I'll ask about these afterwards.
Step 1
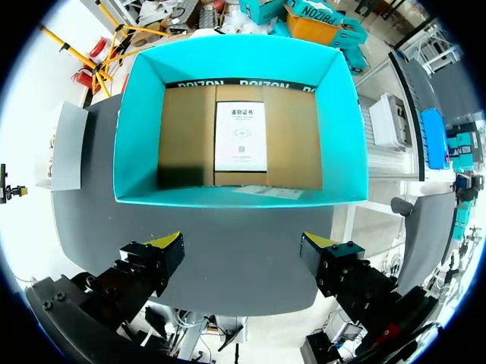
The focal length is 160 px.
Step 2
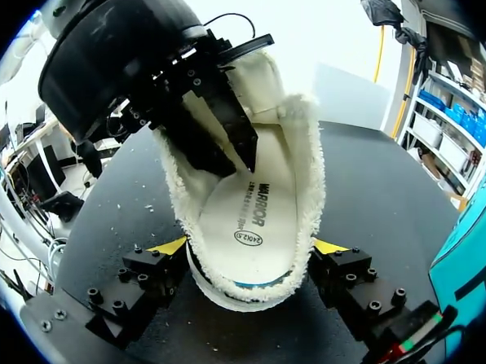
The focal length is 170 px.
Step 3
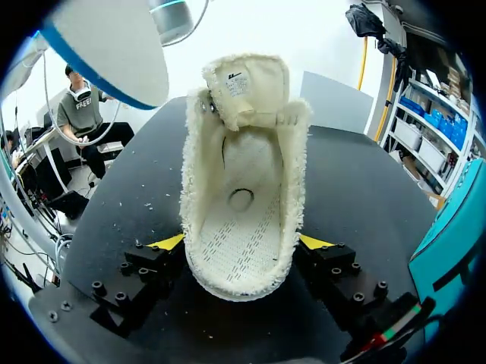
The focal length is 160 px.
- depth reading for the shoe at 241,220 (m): 0.128
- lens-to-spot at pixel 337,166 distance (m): 0.235
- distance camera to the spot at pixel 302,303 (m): 0.085
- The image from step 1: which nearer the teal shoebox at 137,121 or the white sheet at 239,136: teal shoebox
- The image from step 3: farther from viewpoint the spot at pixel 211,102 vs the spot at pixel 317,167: spot at pixel 317,167
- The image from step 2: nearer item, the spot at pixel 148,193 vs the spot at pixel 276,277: spot at pixel 276,277
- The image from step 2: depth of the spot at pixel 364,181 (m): 0.196
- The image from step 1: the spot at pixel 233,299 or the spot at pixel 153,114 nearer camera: spot at pixel 153,114
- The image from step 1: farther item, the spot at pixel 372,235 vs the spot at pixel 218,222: spot at pixel 372,235
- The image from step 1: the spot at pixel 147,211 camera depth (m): 0.347
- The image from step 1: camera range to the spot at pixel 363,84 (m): 0.967
